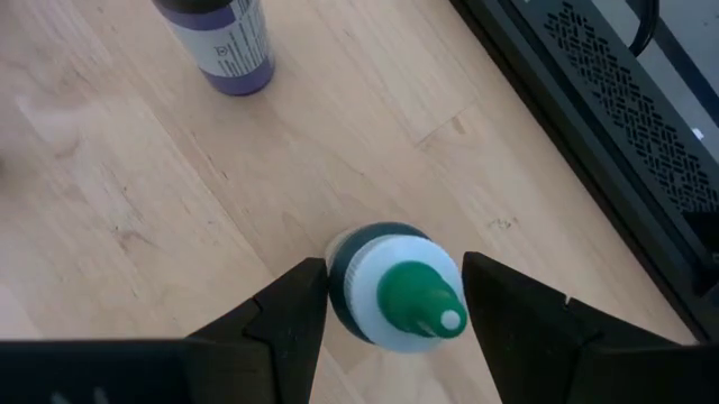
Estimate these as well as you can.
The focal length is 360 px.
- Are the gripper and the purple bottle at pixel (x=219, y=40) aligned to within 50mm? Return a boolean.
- false
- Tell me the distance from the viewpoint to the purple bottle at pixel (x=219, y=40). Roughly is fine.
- approximately 125mm
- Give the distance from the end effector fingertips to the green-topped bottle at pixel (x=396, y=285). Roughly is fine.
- approximately 31mm
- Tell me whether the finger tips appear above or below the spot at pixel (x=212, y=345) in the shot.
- above
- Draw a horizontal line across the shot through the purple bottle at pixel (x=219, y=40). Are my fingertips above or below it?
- below
